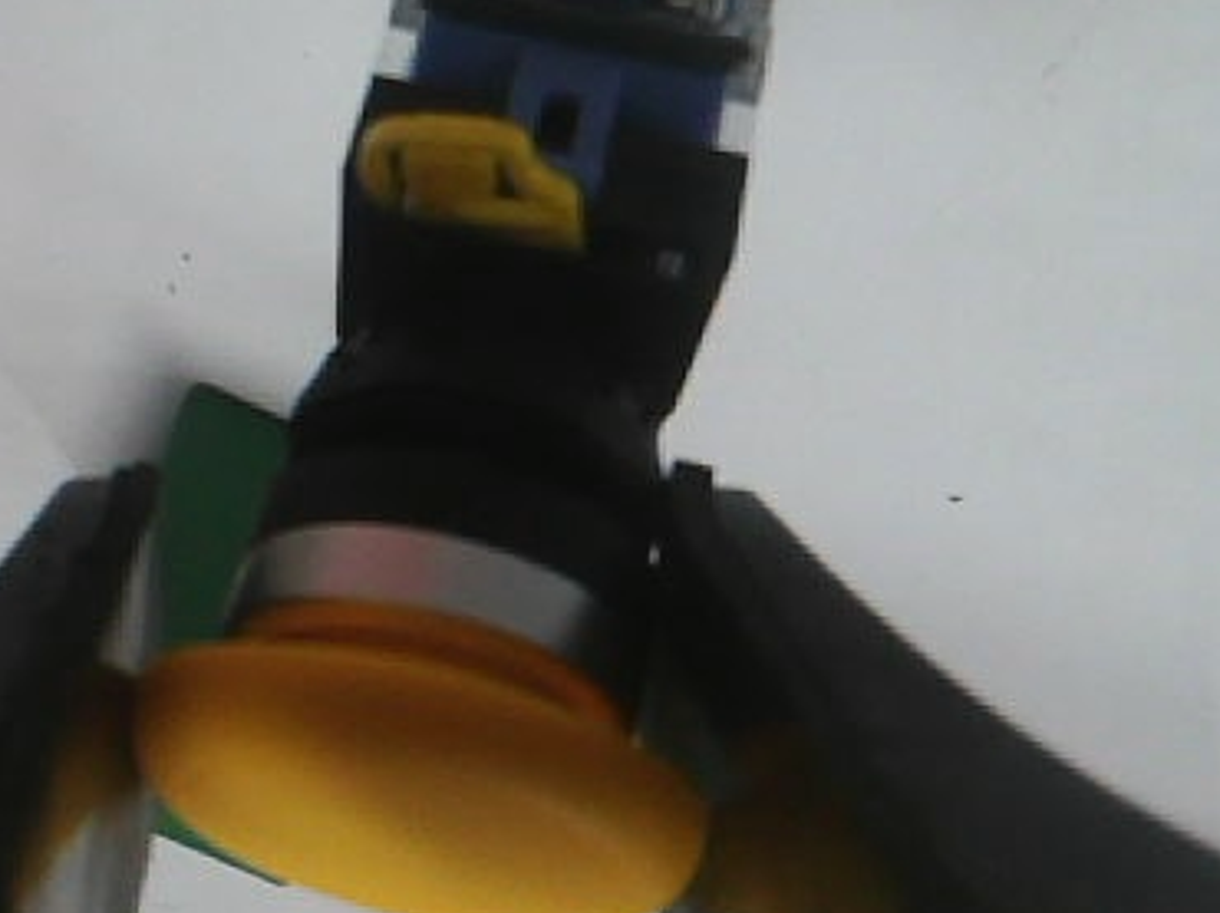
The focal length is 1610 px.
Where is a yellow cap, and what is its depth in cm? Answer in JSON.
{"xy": [397, 759], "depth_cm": 9.2}
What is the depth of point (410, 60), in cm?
12.4
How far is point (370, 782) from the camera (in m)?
0.093
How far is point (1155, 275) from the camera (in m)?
0.204
